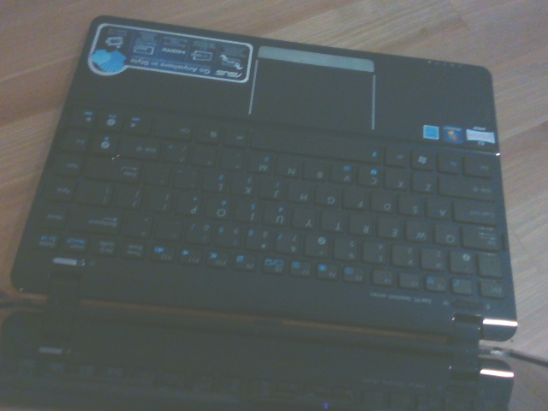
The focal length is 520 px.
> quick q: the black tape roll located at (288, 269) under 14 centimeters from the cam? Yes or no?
I don't see any black tape roll in this image.
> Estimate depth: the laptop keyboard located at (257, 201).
I'd say 33.1 centimeters.
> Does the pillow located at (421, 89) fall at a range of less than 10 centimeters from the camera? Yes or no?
No pillow in view, so I can't say.
